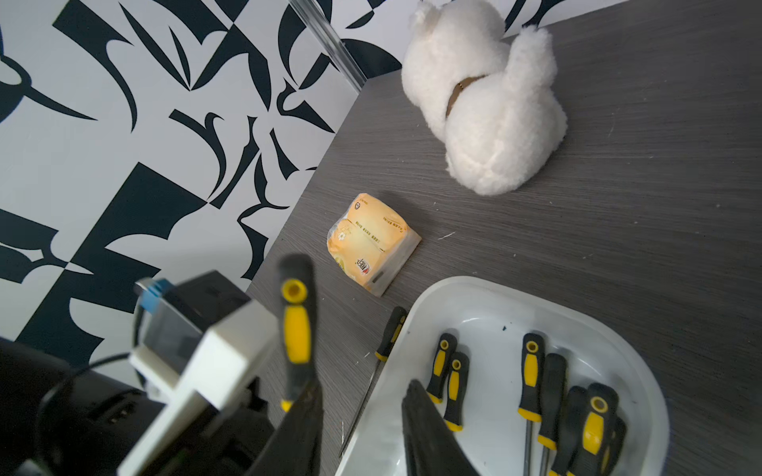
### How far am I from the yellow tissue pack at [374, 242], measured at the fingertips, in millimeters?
Looks like 272 mm.

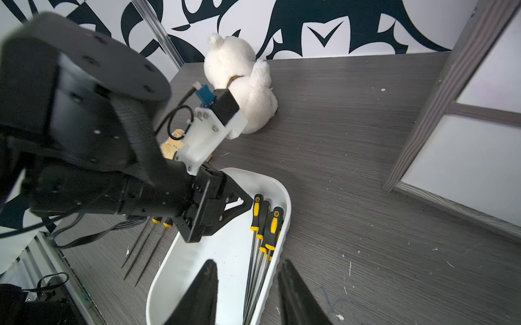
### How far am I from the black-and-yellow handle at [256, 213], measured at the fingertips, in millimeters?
Looks like 220 mm.

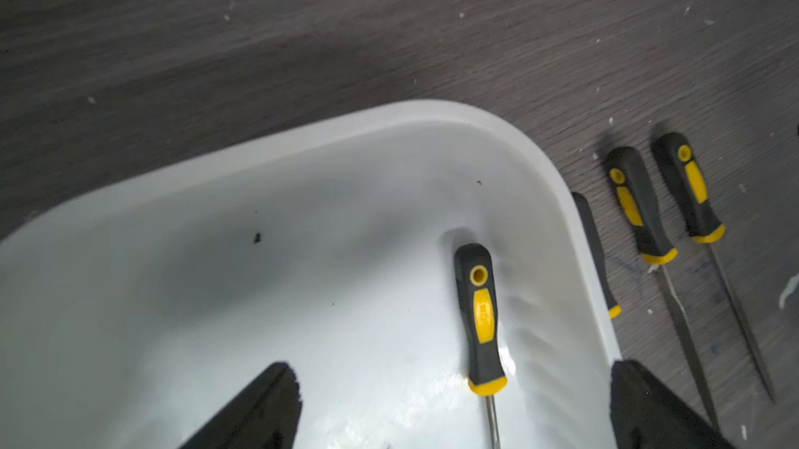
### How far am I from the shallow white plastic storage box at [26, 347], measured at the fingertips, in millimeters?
Looks like 107 mm.

